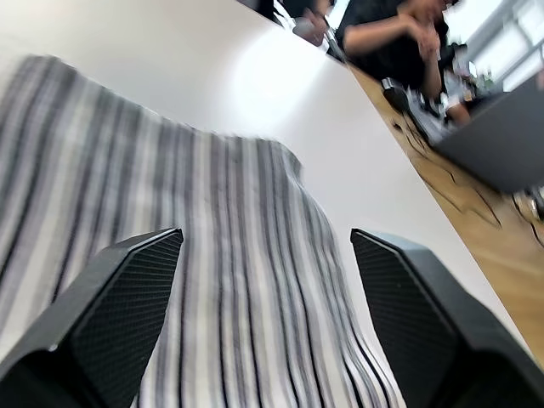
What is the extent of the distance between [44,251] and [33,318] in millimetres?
32

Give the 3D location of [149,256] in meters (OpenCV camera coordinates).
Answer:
(-0.037, 0.011, 0.079)

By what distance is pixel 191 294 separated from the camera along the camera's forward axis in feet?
0.472

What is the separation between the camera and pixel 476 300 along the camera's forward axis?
0.055m

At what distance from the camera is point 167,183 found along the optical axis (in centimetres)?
18.1

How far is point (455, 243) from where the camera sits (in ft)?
1.198

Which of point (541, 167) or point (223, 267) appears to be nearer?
point (223, 267)

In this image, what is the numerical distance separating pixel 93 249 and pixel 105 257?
0.266 feet

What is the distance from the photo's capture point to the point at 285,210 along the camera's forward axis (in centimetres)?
21.6

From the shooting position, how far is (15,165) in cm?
13.8

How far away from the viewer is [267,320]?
15.6cm

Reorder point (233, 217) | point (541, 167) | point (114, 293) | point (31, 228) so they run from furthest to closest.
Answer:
point (541, 167), point (233, 217), point (31, 228), point (114, 293)

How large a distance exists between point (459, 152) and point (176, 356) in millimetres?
715

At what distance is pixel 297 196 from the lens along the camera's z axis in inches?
9.02

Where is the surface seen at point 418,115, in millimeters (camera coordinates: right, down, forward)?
(410, -289, 716)

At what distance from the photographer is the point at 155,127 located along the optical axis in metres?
0.207

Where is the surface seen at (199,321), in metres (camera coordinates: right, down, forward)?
(-0.038, 0.055, 0.138)

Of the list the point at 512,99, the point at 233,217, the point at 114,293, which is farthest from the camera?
the point at 512,99

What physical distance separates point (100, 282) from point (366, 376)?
0.166 metres

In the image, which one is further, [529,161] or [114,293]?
[529,161]

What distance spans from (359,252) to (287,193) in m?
0.135

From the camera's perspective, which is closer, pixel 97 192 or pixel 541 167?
pixel 97 192

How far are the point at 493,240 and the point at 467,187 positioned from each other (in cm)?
16.4
